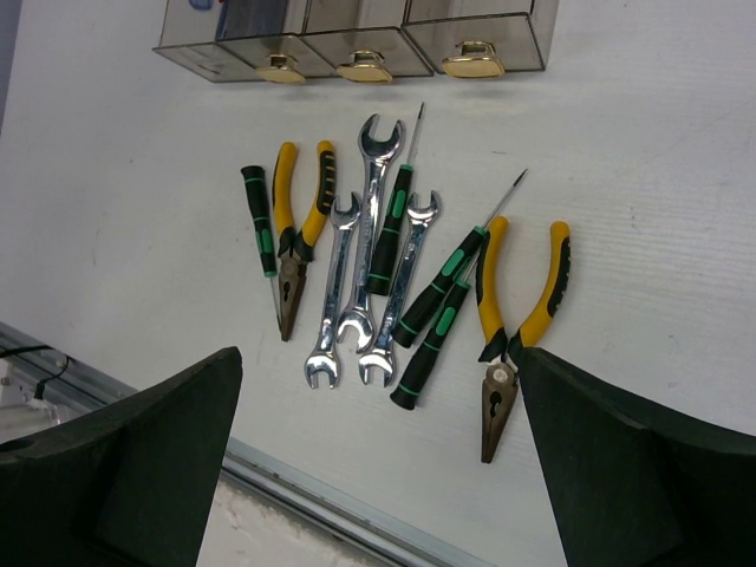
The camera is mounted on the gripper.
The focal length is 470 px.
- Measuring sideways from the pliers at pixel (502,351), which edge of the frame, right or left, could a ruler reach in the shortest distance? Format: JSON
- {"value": "right"}
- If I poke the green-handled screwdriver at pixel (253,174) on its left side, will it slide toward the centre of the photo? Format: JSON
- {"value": "yes"}
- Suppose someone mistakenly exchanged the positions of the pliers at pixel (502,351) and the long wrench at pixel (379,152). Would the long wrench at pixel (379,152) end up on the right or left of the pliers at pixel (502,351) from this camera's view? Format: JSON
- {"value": "right"}
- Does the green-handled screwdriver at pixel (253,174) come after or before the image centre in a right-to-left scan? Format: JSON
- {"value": "after"}
